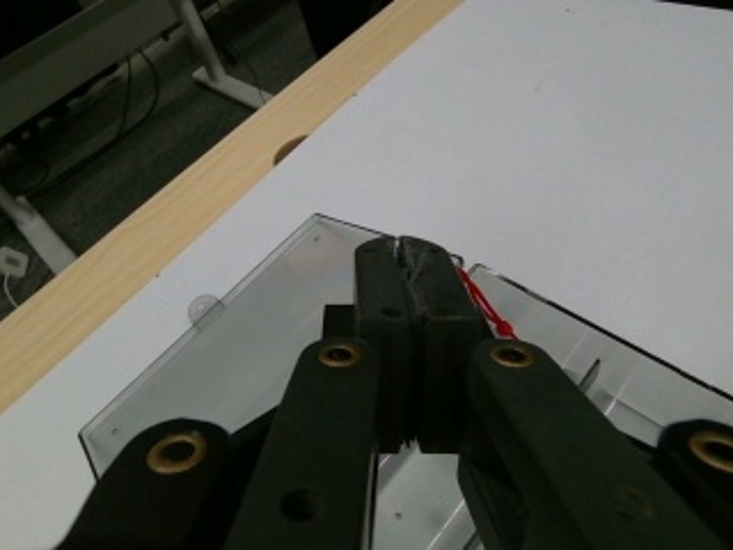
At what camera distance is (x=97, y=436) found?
26.0 cm

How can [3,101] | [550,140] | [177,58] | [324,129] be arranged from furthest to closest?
[177,58], [3,101], [324,129], [550,140]

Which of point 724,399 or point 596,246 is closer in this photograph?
point 724,399

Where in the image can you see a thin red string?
[484,308]

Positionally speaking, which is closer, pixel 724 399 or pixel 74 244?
pixel 724 399

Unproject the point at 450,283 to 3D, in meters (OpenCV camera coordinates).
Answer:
(0.016, 0.002, 0.096)

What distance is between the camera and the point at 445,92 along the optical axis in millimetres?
371

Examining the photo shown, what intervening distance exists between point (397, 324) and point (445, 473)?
0.154m

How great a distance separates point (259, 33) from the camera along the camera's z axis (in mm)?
1902

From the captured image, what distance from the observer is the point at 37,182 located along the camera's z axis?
158.8 centimetres

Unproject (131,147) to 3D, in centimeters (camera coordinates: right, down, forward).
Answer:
(-76.6, -41.5, 160.0)

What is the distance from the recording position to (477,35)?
0.410 meters

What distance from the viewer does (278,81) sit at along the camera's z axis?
65.49 inches

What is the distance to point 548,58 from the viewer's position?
0.372 meters

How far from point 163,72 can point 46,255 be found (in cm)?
90.2

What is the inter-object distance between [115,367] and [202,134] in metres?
1.429

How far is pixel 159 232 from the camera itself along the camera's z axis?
0.378 metres

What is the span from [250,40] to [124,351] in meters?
1.874
